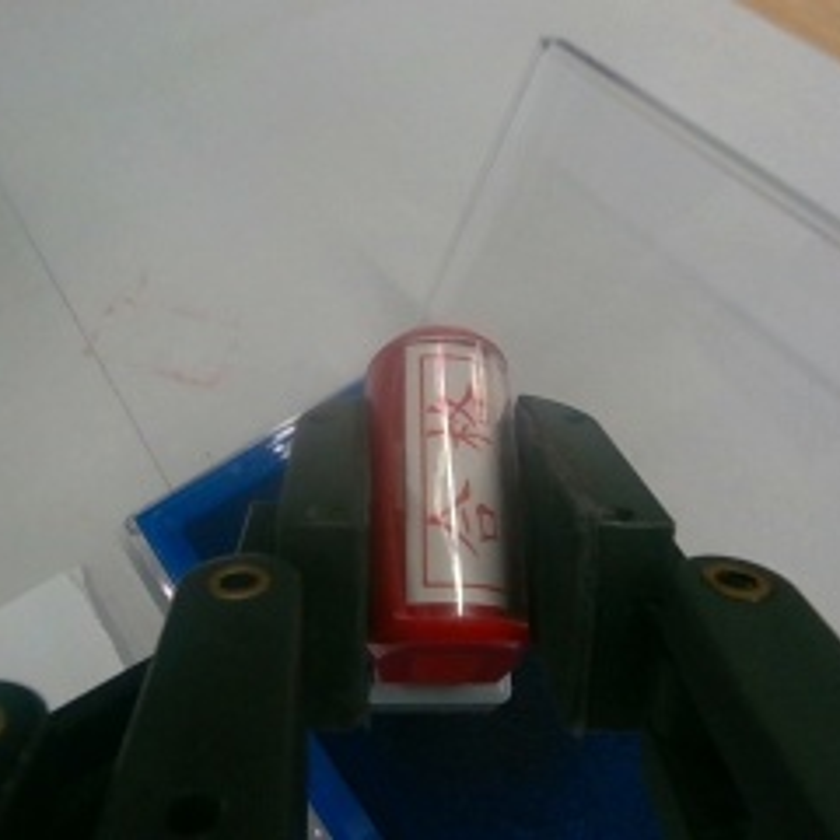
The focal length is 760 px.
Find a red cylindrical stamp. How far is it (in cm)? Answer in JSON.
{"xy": [449, 628], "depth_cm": 8.4}
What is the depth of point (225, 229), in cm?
25.2
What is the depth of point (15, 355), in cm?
22.5
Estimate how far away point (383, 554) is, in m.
0.089
